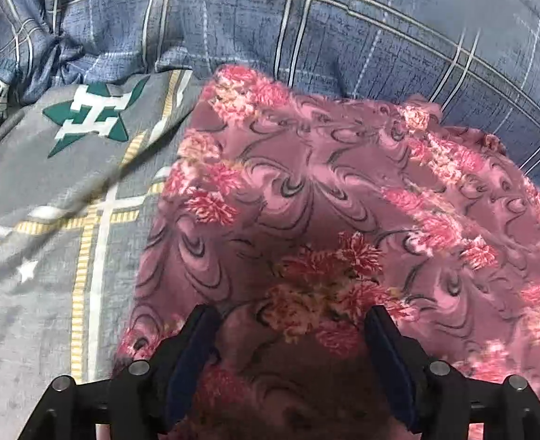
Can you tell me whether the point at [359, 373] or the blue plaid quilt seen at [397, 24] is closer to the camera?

the point at [359, 373]

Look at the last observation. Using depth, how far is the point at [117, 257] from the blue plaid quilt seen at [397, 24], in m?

0.275 metres

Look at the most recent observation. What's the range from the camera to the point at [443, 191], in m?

0.166 metres

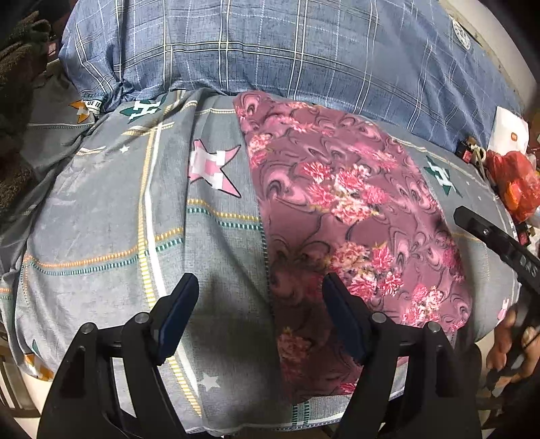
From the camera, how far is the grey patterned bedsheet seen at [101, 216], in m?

0.176 metres

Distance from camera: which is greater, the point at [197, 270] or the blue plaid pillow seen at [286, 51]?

the blue plaid pillow seen at [286, 51]

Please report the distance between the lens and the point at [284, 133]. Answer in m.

0.188 metres

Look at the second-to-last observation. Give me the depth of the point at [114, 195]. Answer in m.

0.161 metres

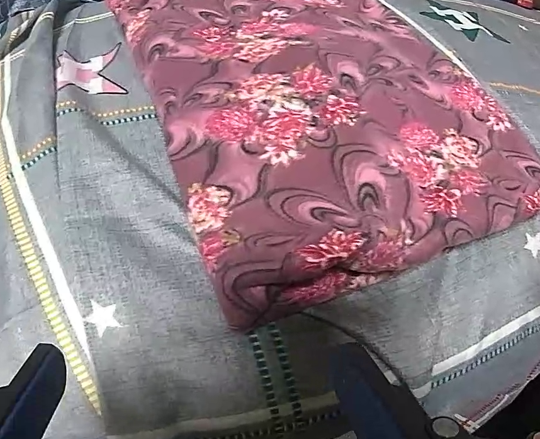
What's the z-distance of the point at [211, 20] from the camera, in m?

0.240 metres

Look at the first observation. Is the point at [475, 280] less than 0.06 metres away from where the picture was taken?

no

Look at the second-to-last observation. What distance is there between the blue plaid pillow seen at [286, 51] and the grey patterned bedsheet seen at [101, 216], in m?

0.399 metres

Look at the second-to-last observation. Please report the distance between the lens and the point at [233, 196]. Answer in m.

0.196 metres

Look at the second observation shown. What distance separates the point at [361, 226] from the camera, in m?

0.144 metres

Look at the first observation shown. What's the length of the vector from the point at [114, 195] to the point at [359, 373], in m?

0.164 metres

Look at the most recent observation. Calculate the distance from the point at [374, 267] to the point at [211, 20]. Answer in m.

0.191 metres

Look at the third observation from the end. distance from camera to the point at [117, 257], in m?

0.142 metres

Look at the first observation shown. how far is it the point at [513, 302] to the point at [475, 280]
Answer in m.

0.039 metres

